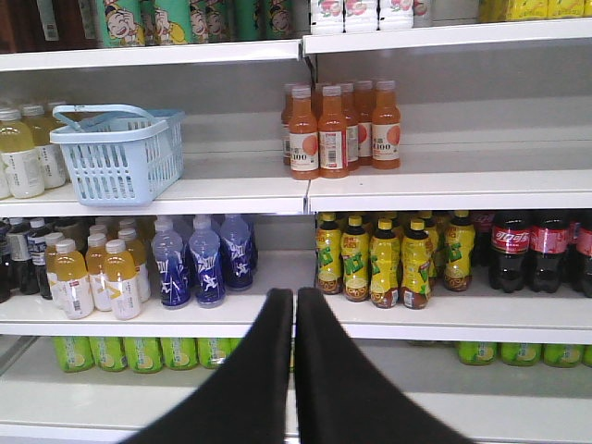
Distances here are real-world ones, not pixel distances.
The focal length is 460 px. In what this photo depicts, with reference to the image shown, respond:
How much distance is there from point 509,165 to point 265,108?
2.001 ft

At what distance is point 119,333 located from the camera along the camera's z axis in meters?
0.944

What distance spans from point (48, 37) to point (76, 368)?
2.416ft

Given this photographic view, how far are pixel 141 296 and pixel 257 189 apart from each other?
1.080ft

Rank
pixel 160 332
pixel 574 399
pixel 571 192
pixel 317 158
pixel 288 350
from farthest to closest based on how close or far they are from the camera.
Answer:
1. pixel 574 399
2. pixel 317 158
3. pixel 160 332
4. pixel 571 192
5. pixel 288 350

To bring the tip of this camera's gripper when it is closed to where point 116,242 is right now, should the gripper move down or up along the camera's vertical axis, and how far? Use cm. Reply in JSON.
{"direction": "down", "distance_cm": 4.0}

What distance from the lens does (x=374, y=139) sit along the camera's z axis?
3.466 feet

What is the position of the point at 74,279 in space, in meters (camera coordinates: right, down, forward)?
(-0.446, 0.146, 0.935)

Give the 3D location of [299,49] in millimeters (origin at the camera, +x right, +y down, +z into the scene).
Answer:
(8, -281, 811)

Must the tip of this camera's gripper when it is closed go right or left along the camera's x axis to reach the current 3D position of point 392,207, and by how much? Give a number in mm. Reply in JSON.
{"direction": "right", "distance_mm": 191}

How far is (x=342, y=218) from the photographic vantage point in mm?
1069

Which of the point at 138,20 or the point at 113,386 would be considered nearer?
the point at 138,20

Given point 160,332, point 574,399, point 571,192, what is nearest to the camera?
point 571,192

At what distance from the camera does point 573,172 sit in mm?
946

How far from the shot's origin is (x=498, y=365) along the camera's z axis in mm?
1211

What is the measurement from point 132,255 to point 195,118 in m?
0.457

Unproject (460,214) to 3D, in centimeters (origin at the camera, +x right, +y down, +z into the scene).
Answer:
(37.6, 1.4, 104.5)

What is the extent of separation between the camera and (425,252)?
990 mm

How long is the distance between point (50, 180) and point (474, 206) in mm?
844

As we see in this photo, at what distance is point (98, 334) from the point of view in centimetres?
95.4

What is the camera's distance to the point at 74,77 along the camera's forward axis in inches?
42.71

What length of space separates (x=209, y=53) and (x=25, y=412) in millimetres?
883

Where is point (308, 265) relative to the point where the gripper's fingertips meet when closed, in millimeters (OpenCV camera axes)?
(38, 131, 1148)

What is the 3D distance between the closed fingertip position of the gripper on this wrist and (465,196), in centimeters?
81.6

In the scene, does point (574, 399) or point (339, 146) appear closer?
point (339, 146)

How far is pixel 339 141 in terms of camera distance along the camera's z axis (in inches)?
38.71
